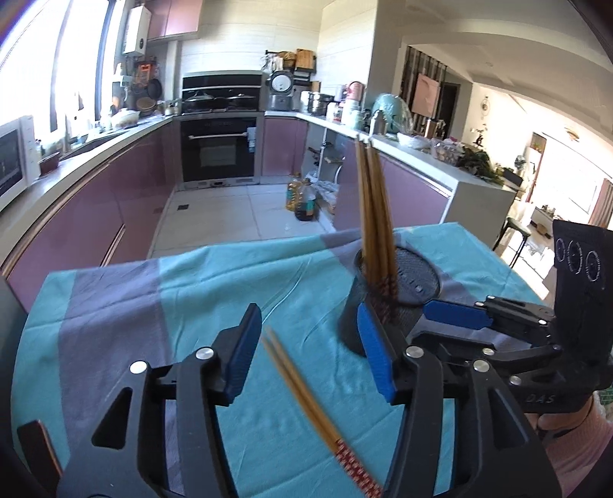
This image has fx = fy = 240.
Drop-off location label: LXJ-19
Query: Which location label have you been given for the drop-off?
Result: LXJ-19
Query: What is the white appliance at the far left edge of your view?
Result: a microwave
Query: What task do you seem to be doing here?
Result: putting chopsticks into a black holder
Query: Is it the cloth-covered table @ x=115, y=307 or the surface at x=196, y=107 that's farther from the camera?
Result: the surface at x=196, y=107
Query: Camera-wise, the oven @ x=218, y=149 or the surface at x=384, y=71, which is closer?
Result: the surface at x=384, y=71
Query: Are the camera and the surface at x=353, y=138 more than 2.3 m apart? Yes or no?
Result: no
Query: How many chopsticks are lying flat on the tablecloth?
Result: There are two chopsticks lying on the tablecloth.
